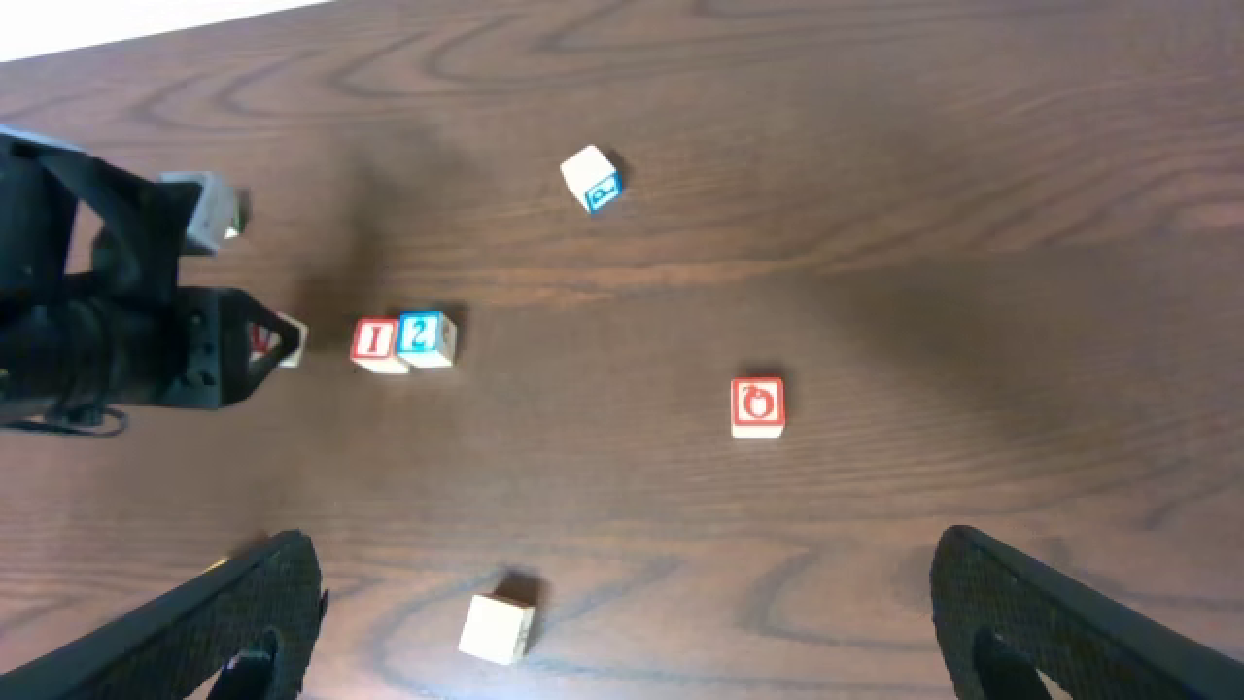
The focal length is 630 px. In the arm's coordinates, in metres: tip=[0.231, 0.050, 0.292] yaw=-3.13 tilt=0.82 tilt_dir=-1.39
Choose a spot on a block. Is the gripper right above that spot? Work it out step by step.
Block: pixel (498, 619)
Where the gripper would land: (704, 594)
Gap right in the image ≈ -0.114 m
Gap up in the image ≈ -0.016 m
Image right, in the arm's axes = (cos(yaw), sin(yaw)) = (cos(-3.13), sin(-3.13)) = (-1.000, -0.012)
Image up, in the arm's axes = (-sin(yaw), cos(yaw)) = (0.012, -1.000)
Move = gap right × image right + gap up × image up = -0.114 × (-1.000, -0.012) + (-0.016) × (0.012, -1.000) = (0.114, 0.017) m
Goal = tip + move = (0.231, 0.050) + (0.114, 0.017) = (0.345, 0.067) m
Distance to move = √(0.114² + 0.017²) = 0.115 m
Lined up (within 0.02 m)? 0.115 ≥ 0.02, so no
